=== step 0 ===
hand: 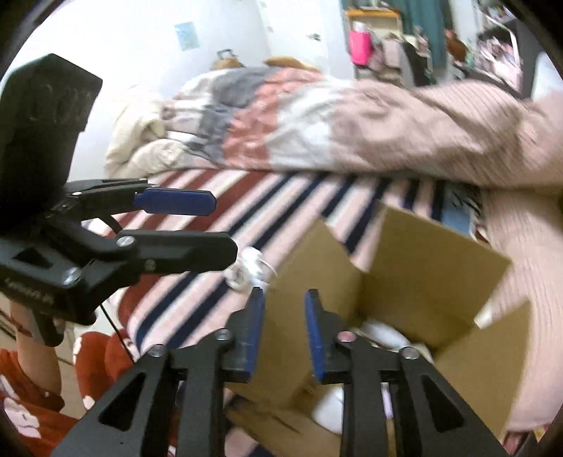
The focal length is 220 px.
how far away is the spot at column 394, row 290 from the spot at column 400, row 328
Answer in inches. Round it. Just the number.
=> 3
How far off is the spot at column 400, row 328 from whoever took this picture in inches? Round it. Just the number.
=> 8
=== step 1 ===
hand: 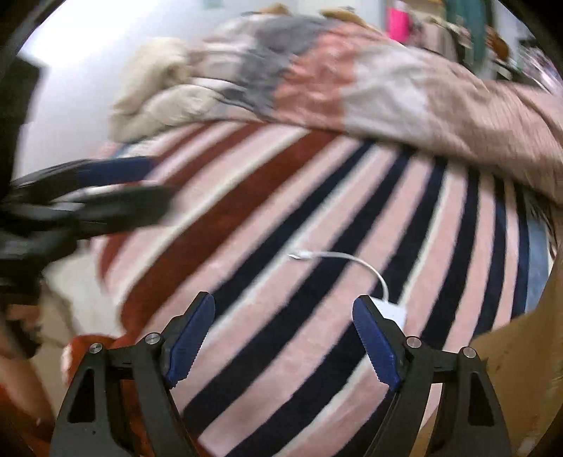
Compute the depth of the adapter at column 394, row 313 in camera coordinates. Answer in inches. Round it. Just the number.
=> 7
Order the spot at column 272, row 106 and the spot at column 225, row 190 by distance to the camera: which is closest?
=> spot at column 225, row 190
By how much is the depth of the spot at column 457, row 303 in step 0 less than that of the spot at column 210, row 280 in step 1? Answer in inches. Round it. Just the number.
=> 4
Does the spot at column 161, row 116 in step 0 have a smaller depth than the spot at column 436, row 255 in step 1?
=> no
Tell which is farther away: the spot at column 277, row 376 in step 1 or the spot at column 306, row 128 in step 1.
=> spot at column 306, row 128 in step 1
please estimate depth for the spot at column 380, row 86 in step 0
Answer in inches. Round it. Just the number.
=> 19
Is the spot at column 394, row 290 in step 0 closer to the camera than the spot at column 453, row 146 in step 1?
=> yes
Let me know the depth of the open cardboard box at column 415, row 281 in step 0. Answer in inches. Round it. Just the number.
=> 6
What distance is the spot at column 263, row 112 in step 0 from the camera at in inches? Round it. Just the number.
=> 19
